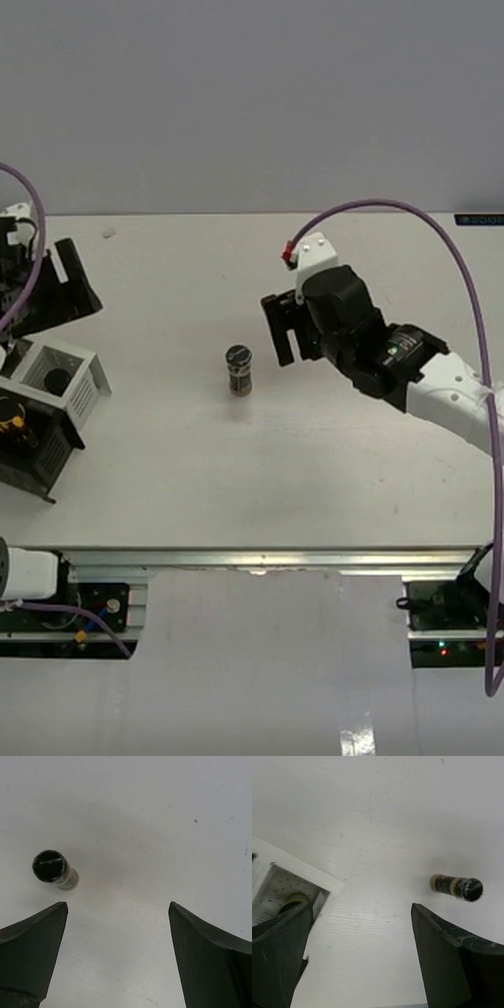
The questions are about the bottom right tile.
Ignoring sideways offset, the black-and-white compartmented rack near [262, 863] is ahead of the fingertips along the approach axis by 7.8 cm.
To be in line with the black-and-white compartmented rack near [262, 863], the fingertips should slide 11.2 cm to the left.
